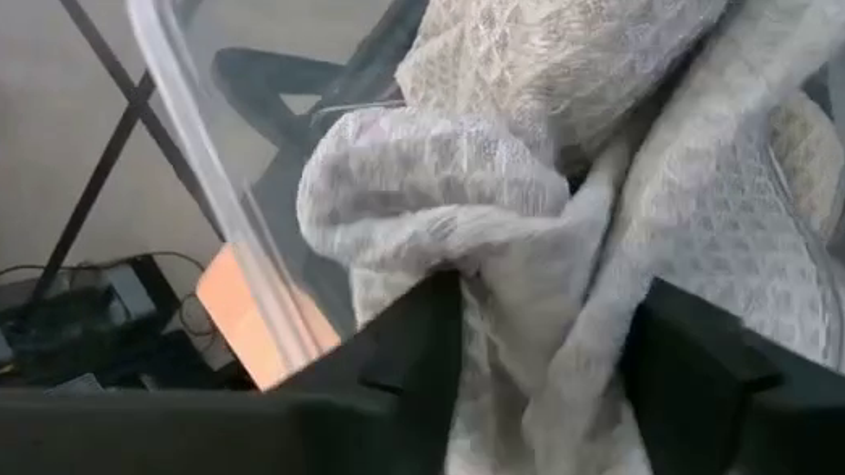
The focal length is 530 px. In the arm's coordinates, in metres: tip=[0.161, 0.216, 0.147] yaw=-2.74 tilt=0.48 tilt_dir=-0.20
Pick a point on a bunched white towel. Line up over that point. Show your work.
Bunched white towel: at (613, 214)
Going straight down, the gripper lands at: (535, 293)
Error right in the picture ≈ 0.017 m
Error up in the picture ≈ 0.018 m
Picture right, in the arm's axes = (cos(yaw), sin(yaw)) = (cos(-2.74), sin(-2.74)) = (-0.920, -0.391)
Picture up, in the arm's axes = (-sin(yaw), cos(yaw)) = (0.391, -0.920)
Move = error right × picture right + error up × picture up = 0.017 × (-0.920, -0.391) + 0.018 × (0.391, -0.920) = (-0.009, -0.023) m
Target = tip + move = (0.161, 0.216) + (-0.009, -0.023) = (0.152, 0.193) m
Length of the move = √((-0.009)² + (-0.023)²) = 0.025 m
Lined up already (within 0.02 m)? 0.025 ≥ 0.02, so no
